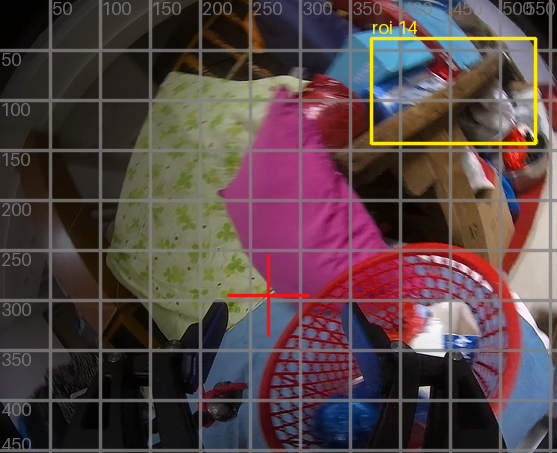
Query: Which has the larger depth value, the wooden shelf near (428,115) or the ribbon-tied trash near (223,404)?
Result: That would be the ribbon-tied trash.
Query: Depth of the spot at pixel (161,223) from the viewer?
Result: Somewhere near 1.088 metres.
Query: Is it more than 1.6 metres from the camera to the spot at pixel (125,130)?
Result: yes
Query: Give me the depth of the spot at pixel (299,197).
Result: Roughly 0.287 metres.
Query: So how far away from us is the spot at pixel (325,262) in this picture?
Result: 0.306 metres, roughly.
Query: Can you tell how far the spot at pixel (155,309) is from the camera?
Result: The camera is 1.126 metres from the spot at pixel (155,309).
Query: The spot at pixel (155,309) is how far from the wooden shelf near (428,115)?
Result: My estimate is 1.514 metres.
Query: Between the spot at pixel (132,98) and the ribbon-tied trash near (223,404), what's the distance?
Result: Around 3.483 metres.
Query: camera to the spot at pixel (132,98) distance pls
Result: Approximately 1.900 metres.
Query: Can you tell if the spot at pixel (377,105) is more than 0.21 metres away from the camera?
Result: yes
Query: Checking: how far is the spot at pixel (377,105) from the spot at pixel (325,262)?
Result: It's about 0.356 metres.
